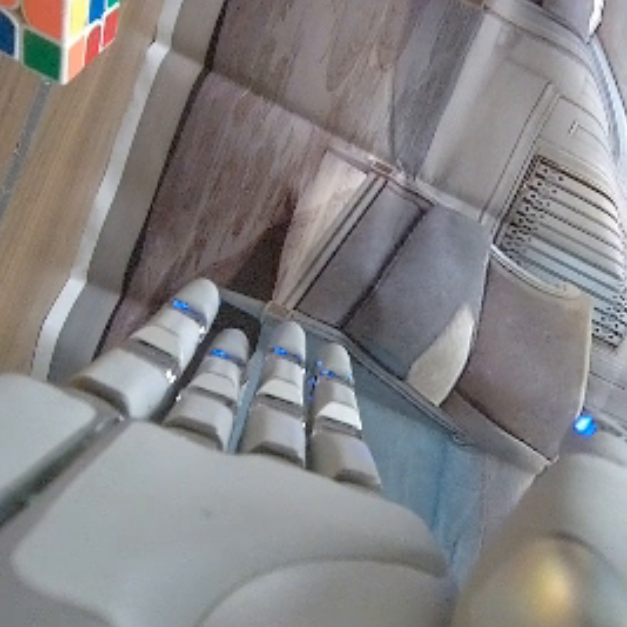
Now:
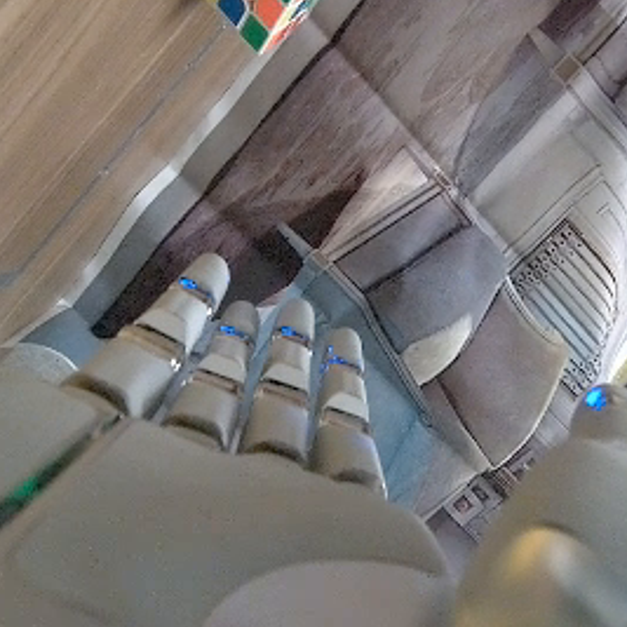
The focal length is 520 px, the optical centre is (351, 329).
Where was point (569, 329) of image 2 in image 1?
[581, 276]
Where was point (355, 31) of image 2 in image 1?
[227, 44]
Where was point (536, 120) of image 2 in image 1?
[463, 61]
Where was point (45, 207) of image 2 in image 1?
out of view
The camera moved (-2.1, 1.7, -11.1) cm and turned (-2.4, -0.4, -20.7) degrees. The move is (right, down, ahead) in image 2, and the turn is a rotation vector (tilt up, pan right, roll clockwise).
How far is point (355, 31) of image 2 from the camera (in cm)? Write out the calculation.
In image 1: (227, 44)
Lens distortion: small, but non-square pixels can throw off triangulation
Depth ≈ 62.4 cm
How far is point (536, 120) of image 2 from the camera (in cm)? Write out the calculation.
In image 1: (463, 61)
Lens distortion: small, but non-square pixels can throw off triangulation
Depth ≈ 63.3 cm
